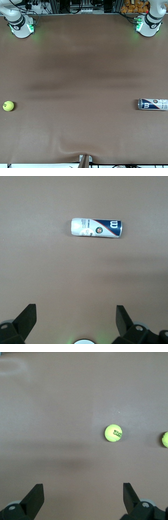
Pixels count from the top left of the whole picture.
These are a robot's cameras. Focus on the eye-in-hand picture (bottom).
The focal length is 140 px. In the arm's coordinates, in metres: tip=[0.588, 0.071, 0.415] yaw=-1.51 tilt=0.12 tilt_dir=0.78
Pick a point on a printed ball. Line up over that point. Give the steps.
Printed ball: at (113, 433)
Spot straight below the gripper: (96, 447)
Gap right in the picture ≈ 0.066 m
Gap up in the picture ≈ 0.063 m
Picture right, in the arm's axes = (cos(yaw), sin(yaw)) = (cos(-1.51), sin(-1.51)) = (0.061, -0.998)
Picture up, in the arm's axes = (-sin(yaw), cos(yaw)) = (0.998, 0.061)
Move = gap right * picture right + gap up * picture up = 0.066 * (0.061, -0.998) + 0.063 * (0.998, 0.061) = (0.067, -0.062) m
Target = tip + move = (0.588, 0.071) + (0.067, -0.062) = (0.655, 0.009) m
Distance to move = sqrt(0.067^2 + (-0.062)^2) = 0.091 m
Lined up before the move (within 0.02 m)? 0.091 >= 0.02, so no
